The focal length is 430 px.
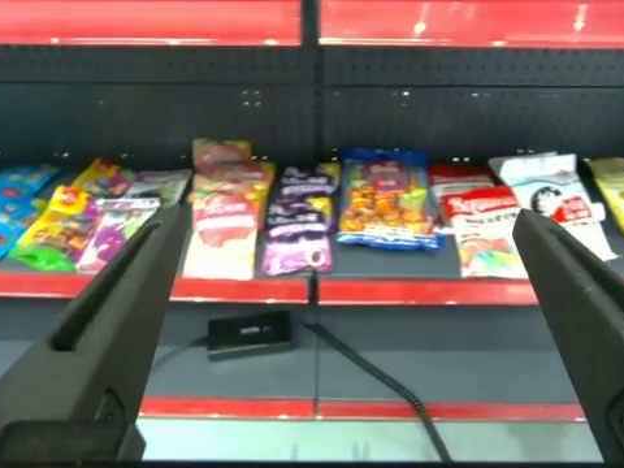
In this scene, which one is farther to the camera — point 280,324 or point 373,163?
point 280,324

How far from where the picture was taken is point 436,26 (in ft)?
1.214

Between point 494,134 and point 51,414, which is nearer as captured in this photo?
point 51,414

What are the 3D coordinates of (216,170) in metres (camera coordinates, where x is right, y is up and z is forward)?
(-0.185, 0.120, 0.822)

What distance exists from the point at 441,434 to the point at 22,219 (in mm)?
970

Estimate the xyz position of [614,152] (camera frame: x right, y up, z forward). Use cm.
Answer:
(60.4, 16.3, 84.0)

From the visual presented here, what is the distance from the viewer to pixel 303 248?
0.686 metres

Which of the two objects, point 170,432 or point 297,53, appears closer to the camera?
point 297,53

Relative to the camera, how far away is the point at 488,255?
2.222 feet

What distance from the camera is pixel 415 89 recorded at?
0.749 meters

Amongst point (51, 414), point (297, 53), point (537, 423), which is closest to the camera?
point (51, 414)

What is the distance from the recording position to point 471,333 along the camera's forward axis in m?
1.033

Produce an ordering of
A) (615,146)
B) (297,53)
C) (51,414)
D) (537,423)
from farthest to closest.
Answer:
(537,423), (615,146), (297,53), (51,414)

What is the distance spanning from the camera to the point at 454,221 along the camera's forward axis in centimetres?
70.8

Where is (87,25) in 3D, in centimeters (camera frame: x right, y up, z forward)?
(-20.2, 18.7, 38.6)

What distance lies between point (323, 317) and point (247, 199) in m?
0.445

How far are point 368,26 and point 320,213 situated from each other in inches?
15.73

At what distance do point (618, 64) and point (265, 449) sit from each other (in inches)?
40.15

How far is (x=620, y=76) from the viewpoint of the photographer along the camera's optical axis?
0.725 metres

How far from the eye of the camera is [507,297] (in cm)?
66.3

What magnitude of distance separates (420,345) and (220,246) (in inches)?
22.72

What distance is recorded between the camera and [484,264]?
67.1 centimetres
